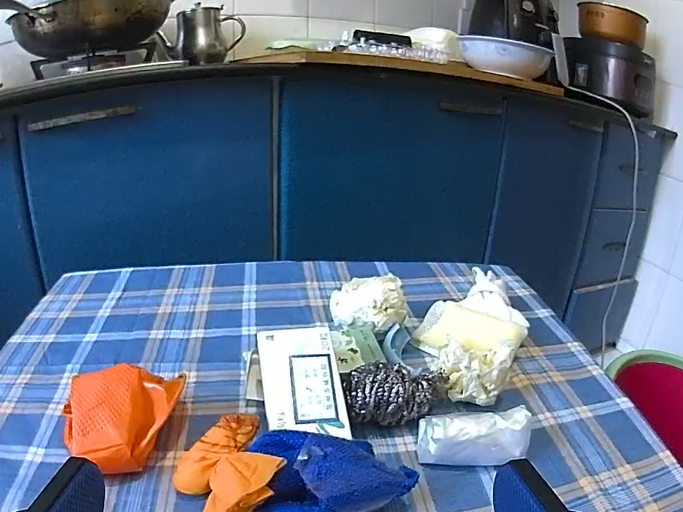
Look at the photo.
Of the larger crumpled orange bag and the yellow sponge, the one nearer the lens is the larger crumpled orange bag.
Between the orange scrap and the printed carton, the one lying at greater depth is the printed carton.
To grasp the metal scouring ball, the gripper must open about 0.041 m.
